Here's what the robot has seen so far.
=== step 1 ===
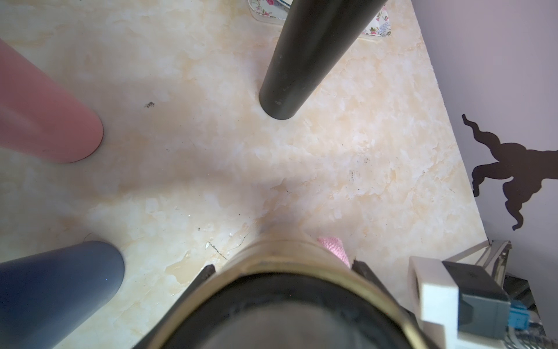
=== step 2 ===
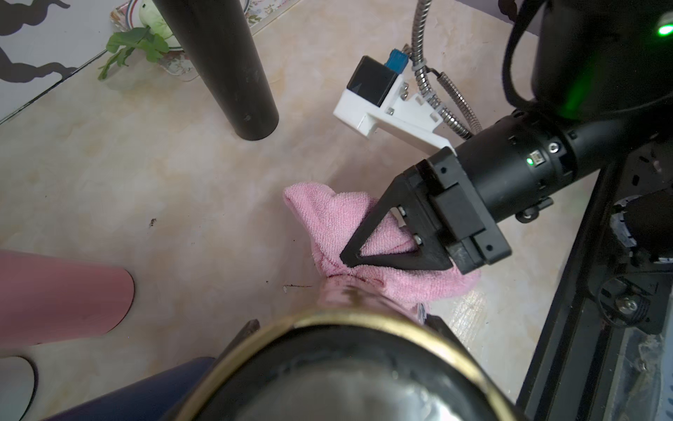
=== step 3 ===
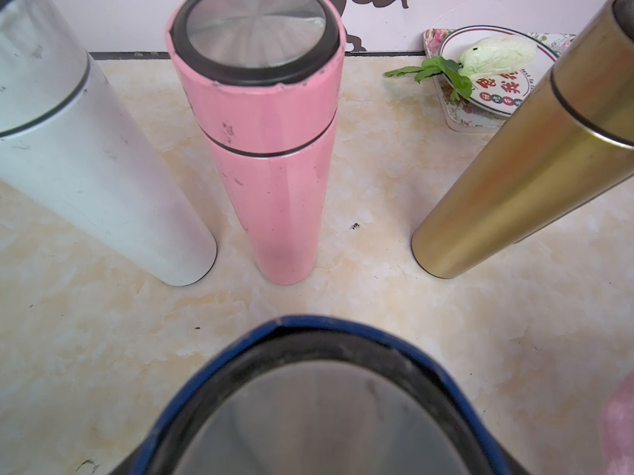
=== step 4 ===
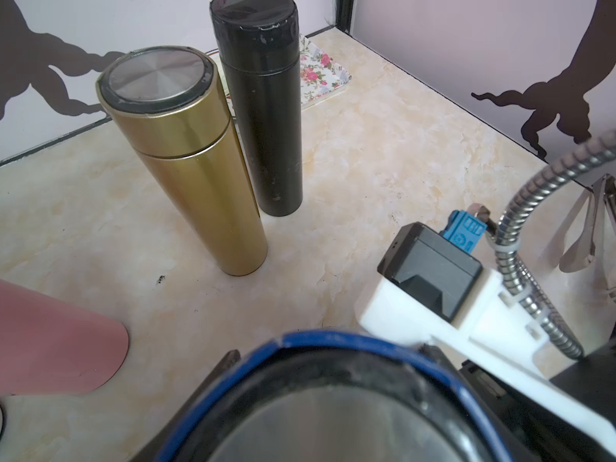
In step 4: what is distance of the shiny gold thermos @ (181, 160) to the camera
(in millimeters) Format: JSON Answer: {"answer_mm": 161}
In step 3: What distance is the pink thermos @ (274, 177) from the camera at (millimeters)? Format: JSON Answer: {"answer_mm": 115}
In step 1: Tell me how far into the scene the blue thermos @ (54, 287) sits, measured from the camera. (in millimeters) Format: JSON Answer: {"answer_mm": 129}
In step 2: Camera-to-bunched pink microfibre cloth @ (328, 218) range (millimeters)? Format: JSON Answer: {"answer_mm": 186}
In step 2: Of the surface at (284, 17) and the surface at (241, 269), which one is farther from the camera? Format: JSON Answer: {"answer": "surface at (284, 17)"}
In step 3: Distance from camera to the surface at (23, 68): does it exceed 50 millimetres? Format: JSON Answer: {"answer": true}
